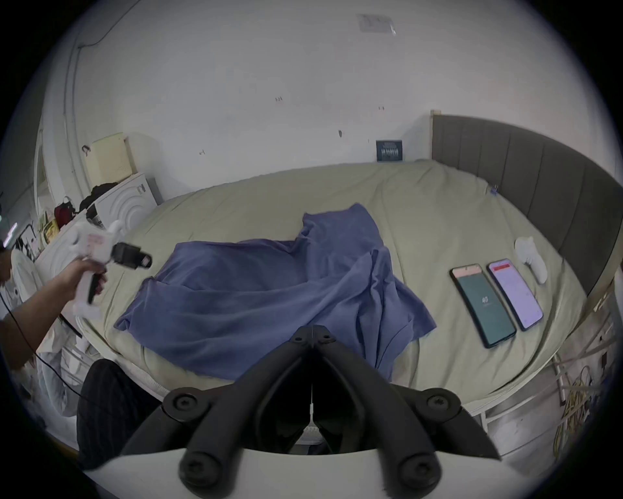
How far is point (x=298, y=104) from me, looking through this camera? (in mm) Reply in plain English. Roughly 883 millimetres from the viewpoint.
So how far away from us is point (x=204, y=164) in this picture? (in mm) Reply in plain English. The depth is 1134 millimetres.
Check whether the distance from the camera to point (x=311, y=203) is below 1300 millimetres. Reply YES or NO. YES
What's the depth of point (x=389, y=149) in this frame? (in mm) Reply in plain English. Its depth is about 1001 millimetres.
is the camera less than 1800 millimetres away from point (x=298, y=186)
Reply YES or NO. YES
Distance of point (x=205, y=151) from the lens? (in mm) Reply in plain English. Approximately 1072 millimetres.
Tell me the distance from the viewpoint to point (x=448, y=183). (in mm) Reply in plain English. Its depth is about 548 millimetres.
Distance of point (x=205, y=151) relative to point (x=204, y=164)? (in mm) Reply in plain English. About 103 millimetres.
